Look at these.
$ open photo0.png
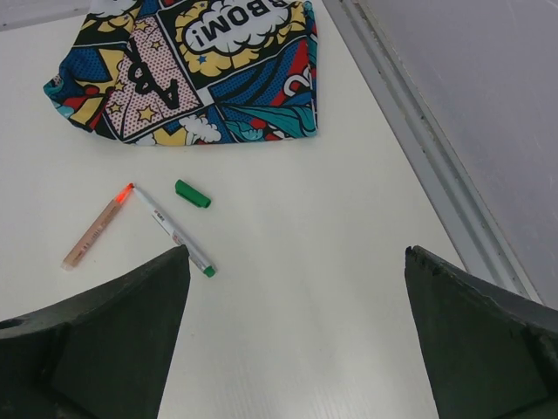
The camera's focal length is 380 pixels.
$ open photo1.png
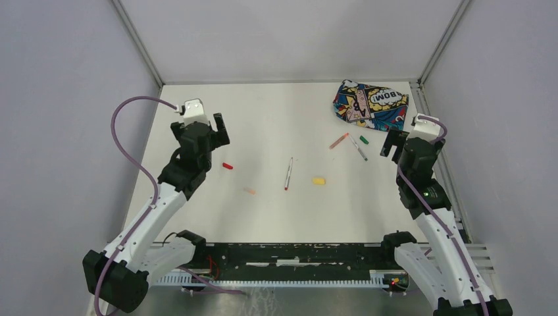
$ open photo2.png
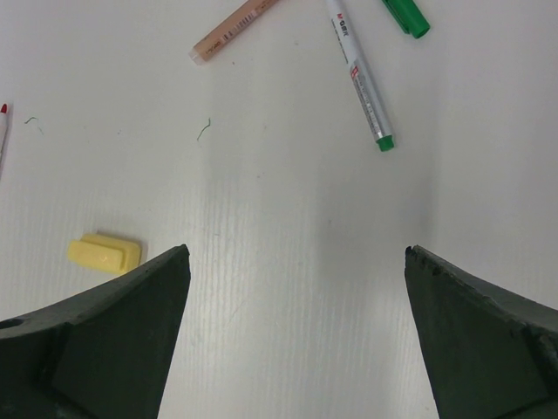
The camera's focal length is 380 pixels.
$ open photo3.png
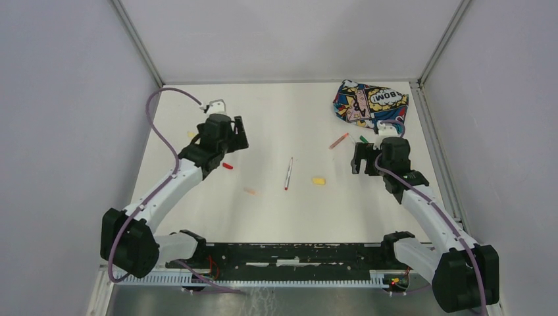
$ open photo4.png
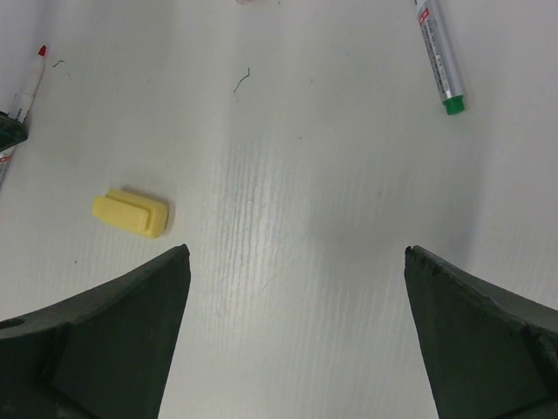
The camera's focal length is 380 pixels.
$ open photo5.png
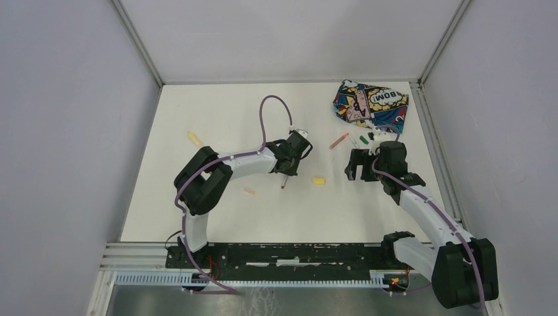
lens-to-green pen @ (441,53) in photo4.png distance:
18.9 centimetres.
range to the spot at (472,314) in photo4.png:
8.8 centimetres.
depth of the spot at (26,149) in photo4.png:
27.7 centimetres.
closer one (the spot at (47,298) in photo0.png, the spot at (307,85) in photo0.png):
The spot at (47,298) in photo0.png.
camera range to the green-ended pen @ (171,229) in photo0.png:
38.8 centimetres.
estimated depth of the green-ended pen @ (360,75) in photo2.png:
23.2 centimetres.
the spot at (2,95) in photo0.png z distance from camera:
46.5 centimetres.
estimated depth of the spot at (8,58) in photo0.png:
48.7 centimetres.
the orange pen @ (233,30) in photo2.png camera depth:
25.2 centimetres.
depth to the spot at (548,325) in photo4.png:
6.9 centimetres.
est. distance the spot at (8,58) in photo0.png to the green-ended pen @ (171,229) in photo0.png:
32.5 centimetres.
